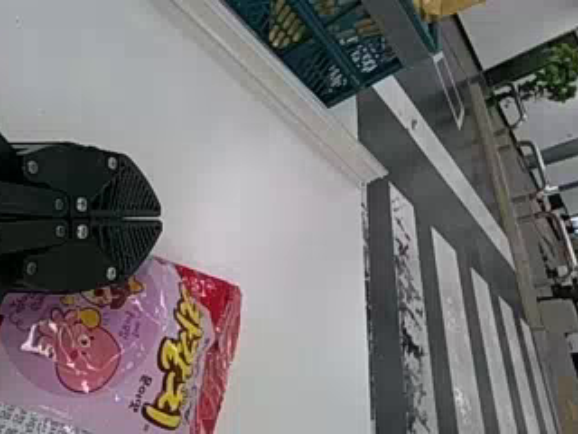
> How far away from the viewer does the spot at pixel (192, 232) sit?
Measured from the camera, the spot at pixel (192, 232) is 29.7cm away.
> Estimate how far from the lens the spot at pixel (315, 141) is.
The photo places the spot at pixel (315, 141) at a depth of 47.9cm.
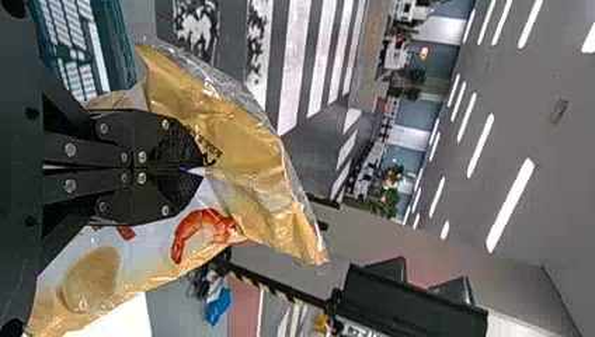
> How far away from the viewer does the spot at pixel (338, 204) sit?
Measured from the camera, the spot at pixel (338, 204) is 282.2cm away.
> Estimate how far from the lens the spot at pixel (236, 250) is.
The photo places the spot at pixel (236, 250) at a depth of 289.1cm.
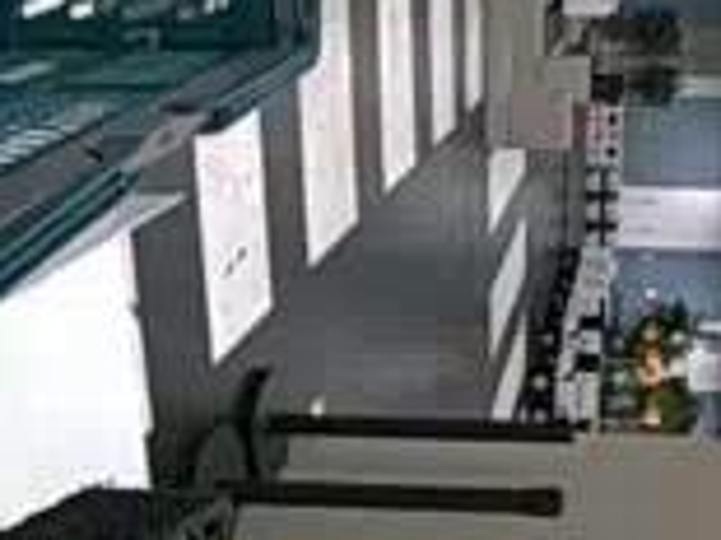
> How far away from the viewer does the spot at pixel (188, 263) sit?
Measured from the camera, the spot at pixel (188, 263) is 255.4cm away.
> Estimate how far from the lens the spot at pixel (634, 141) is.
The photo places the spot at pixel (634, 141) at a depth of 1154.8cm.
